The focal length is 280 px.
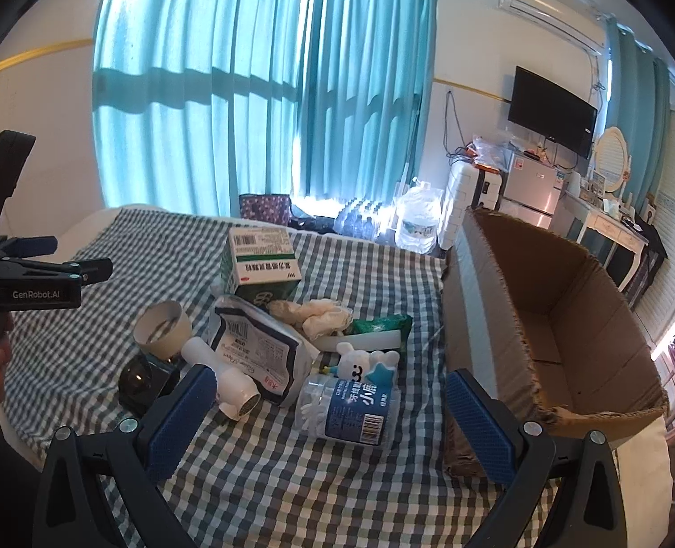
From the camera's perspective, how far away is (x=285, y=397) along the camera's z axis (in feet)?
0.828

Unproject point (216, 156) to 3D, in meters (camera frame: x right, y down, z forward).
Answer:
(-0.599, -0.595, 1.196)

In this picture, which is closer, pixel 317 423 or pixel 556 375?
pixel 317 423

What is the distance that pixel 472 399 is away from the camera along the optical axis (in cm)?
8.0

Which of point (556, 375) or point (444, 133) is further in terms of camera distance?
point (444, 133)

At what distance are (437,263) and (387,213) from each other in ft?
4.893

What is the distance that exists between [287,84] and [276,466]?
2055 mm

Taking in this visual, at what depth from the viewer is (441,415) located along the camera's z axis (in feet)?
0.805

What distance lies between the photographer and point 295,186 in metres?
2.165

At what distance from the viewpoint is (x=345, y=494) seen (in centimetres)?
18.7

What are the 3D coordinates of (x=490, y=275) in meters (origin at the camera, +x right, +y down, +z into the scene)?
(0.135, 0.000, 0.219)

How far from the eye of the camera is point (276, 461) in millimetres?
208

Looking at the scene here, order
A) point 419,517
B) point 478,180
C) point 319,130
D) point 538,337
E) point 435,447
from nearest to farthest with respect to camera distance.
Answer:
point 419,517, point 435,447, point 538,337, point 478,180, point 319,130

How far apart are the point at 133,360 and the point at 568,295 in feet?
1.948

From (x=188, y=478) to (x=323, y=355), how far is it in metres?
0.205

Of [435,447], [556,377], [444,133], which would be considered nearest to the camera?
[435,447]

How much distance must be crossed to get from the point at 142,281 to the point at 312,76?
1949 mm

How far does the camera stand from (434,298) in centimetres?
39.5

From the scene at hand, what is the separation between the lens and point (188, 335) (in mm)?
308

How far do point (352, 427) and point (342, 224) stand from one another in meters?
1.526

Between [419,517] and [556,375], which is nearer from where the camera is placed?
[419,517]

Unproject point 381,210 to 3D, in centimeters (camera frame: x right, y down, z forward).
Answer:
(30.3, -43.7, 185.4)

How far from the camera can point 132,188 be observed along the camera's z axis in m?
0.789
